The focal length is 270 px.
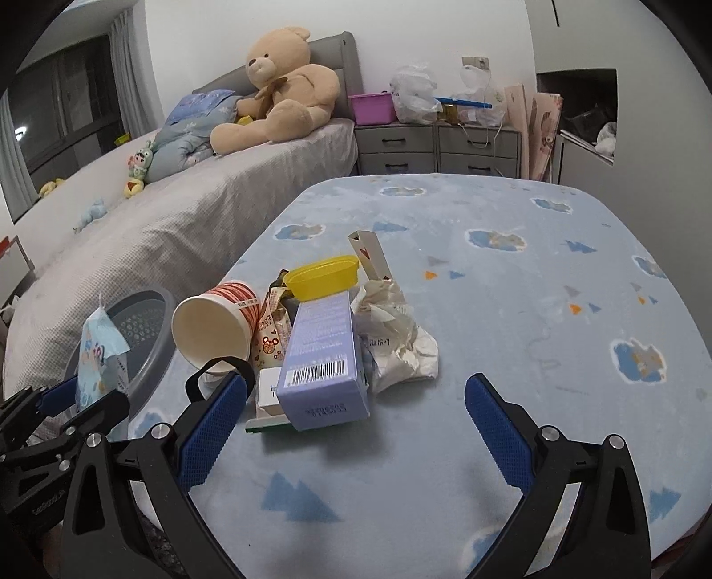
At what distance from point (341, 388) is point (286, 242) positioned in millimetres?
315

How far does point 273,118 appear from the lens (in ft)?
2.953

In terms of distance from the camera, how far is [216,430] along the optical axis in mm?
81

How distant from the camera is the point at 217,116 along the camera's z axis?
121.1cm

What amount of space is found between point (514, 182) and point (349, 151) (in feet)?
3.417

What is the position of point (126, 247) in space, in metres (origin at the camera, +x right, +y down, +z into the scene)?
(-0.483, -0.106, 0.417)

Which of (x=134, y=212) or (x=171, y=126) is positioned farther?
(x=171, y=126)

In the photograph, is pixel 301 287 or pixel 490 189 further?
pixel 490 189

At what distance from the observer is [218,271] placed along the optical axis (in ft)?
2.108

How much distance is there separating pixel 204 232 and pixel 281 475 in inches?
23.78

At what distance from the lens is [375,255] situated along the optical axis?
0.738 ft

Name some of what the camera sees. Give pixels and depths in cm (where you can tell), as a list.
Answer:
- wipes pack (100,356)
- cloud-print cover (512,276): 27.4 cm
- paper cup (214,325): 19.7 cm
- basket (147,321): 37.5 cm
- lilac carton (323,356): 15.0 cm
- yellow lid (323,276): 23.2 cm

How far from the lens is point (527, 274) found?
273 millimetres

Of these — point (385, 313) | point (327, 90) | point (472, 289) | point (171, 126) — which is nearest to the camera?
point (385, 313)

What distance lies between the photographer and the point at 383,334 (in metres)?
0.182

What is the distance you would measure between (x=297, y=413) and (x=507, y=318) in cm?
20.6

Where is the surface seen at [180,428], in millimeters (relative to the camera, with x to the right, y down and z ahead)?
(-57, 42, 67)

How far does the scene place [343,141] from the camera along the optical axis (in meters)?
1.241
